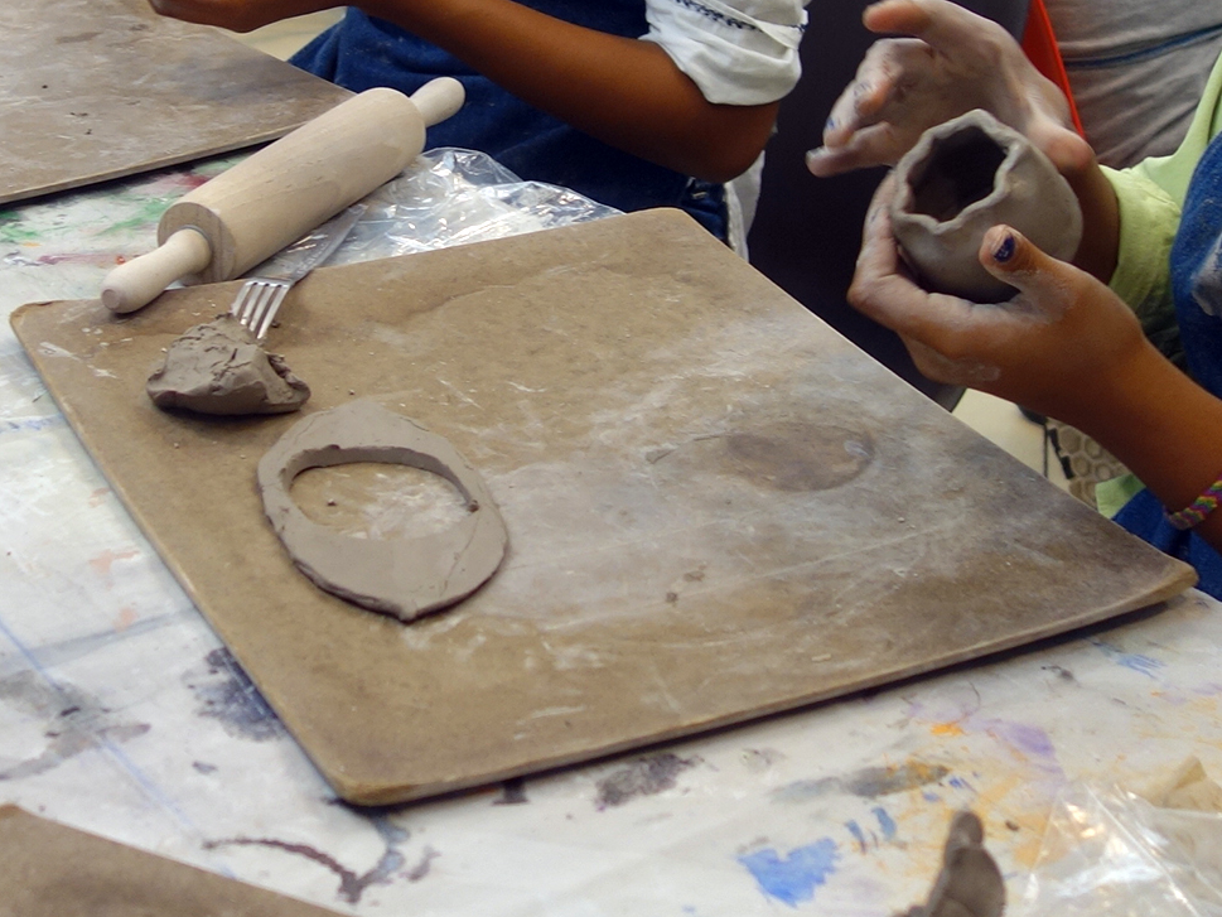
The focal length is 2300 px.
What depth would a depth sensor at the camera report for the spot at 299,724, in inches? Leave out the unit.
31.3

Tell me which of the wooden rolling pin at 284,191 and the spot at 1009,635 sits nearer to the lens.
spot at 1009,635

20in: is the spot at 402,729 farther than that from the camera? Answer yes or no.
yes

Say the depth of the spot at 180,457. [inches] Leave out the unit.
37.2

